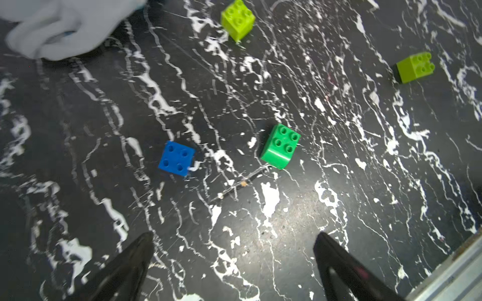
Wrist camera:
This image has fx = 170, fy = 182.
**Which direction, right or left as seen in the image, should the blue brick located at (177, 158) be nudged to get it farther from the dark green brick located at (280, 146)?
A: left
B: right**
A

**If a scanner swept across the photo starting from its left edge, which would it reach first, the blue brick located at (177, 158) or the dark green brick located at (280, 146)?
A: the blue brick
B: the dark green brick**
A

